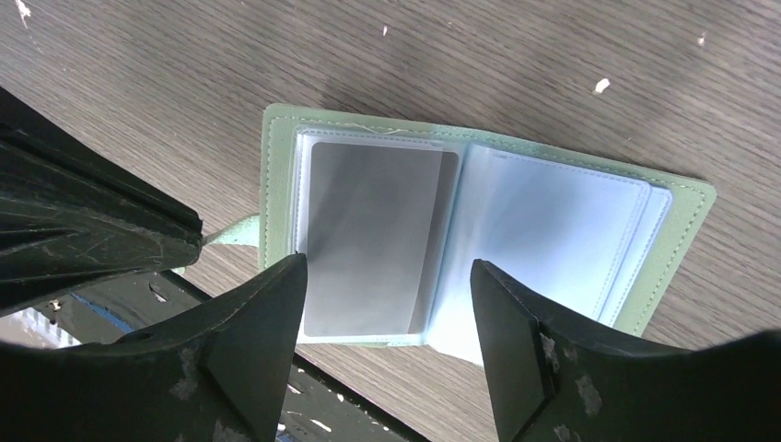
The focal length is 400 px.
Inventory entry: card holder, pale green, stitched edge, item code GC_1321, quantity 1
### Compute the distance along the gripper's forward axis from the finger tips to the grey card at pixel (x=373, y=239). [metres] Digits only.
0.011

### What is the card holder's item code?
The card holder's item code is GC_1321.

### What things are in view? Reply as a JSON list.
["pale green card holder", "grey card", "clear plastic sleeves", "wood-grain surface", "black gripper fingers"]

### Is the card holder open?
Yes, it's open.

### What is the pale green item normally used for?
Holding cards

